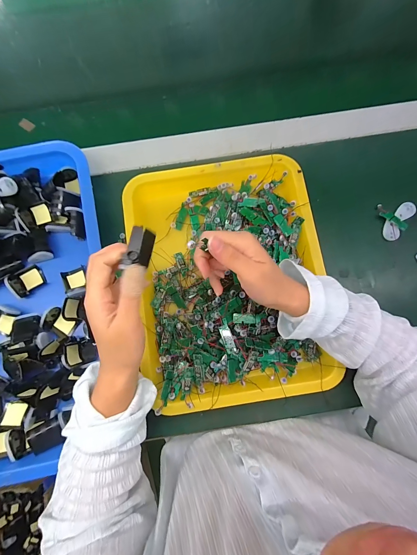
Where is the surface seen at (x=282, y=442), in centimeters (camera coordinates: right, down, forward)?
(8.7, 19.4, 29.2)

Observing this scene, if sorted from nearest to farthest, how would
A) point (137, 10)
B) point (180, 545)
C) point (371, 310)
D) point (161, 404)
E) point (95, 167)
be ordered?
point (180, 545) < point (371, 310) < point (161, 404) < point (95, 167) < point (137, 10)

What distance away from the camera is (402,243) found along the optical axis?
37.1 centimetres

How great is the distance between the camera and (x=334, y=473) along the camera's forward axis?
0.23 metres

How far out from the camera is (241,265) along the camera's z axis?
0.22 metres

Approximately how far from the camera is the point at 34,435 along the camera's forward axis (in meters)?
0.30

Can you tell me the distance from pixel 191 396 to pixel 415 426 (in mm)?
232

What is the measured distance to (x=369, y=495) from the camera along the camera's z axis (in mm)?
203

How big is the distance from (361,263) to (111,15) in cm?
61.5

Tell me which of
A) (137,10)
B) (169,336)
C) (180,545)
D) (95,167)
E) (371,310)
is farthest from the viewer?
(137,10)

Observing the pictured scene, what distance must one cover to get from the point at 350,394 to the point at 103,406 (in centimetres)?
31.1

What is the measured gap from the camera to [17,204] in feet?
1.19

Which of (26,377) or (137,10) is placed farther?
(137,10)

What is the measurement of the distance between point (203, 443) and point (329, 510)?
0.17 m

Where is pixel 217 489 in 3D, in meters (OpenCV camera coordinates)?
(0.009, 0.209, 0.244)

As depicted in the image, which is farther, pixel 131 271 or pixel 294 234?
pixel 294 234

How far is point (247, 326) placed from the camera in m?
0.31

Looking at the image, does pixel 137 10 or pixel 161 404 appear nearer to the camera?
pixel 161 404

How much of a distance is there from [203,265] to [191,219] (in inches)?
6.50

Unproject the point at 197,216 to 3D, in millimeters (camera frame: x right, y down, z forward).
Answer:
(-17, -93, 377)

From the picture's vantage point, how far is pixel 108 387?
228 millimetres

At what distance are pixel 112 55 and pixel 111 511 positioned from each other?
0.67m

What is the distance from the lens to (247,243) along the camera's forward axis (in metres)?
0.23
